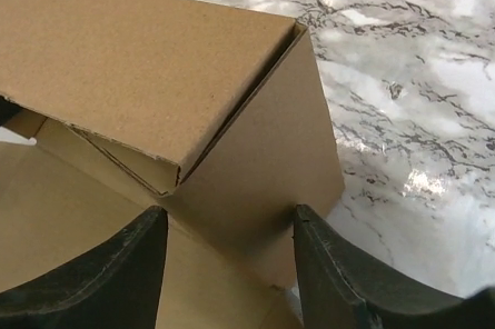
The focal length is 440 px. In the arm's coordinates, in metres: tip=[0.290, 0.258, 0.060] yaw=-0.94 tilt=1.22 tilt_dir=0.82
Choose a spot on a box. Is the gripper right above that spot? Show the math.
Box: pixel (185, 106)
Going straight down, the gripper lands at: (279, 231)
Gap right in the image ~ 0.016 m (measured parallel to the ground, though from here the point appears left of the landing spot)
Gap up in the image ~ 0.018 m
Image right, in the arm's axes = (cos(yaw), sin(yaw)) = (cos(-0.94), sin(-0.94)) = (0.590, -0.808)
Image up, in the arm's axes = (-sin(yaw), cos(yaw)) = (0.808, 0.590)
Move = gap right * image right + gap up * image up = 0.016 * (0.590, -0.808) + 0.018 * (0.808, 0.590) = (0.024, -0.002) m
Goal = tip + move = (0.290, 0.258) + (0.024, -0.002) = (0.314, 0.256) m
Distance to move = sqrt(0.024**2 + (-0.002)**2) = 0.024 m
Lined up (within 0.02 m)? 0.024 >= 0.02, so no
